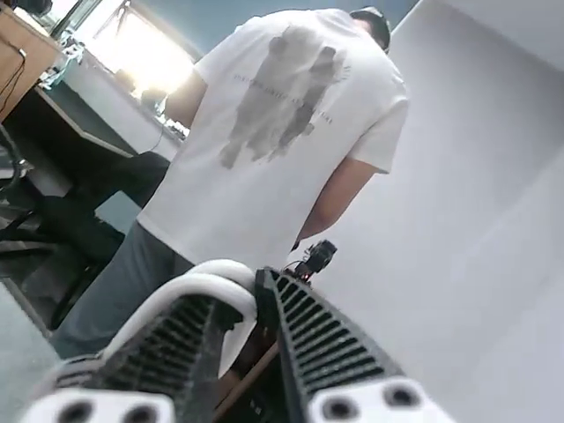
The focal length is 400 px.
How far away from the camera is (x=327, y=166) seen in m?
0.846

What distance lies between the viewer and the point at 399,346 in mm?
1728

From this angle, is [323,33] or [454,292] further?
[454,292]

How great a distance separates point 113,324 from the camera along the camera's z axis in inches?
35.72

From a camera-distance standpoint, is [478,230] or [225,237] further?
[478,230]

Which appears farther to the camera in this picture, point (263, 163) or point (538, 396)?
point (538, 396)

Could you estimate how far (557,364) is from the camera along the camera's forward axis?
1.507 meters

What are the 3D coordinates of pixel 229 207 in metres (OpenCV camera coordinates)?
(-0.099, -0.002, 0.839)

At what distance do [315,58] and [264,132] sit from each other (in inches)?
7.24

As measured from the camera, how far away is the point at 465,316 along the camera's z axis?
5.481ft

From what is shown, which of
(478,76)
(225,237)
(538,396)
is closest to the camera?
(225,237)

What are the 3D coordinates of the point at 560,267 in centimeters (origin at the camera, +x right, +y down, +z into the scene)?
(113.7, 23.6, 160.7)

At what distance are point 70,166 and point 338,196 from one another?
1.650 m

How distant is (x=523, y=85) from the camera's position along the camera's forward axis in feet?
6.021

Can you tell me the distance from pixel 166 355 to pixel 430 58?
212.2cm

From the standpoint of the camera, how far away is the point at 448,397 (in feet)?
5.203

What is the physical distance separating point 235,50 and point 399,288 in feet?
4.339

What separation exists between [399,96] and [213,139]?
40.9 cm

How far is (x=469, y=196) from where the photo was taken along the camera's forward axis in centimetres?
181.7

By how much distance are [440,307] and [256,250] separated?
1.194 m

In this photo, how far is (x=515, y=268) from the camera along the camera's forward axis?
5.466 feet

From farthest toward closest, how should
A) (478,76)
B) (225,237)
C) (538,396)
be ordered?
(478,76) → (538,396) → (225,237)

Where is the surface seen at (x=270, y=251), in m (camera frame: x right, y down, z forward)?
(-0.014, 0.093, 0.862)
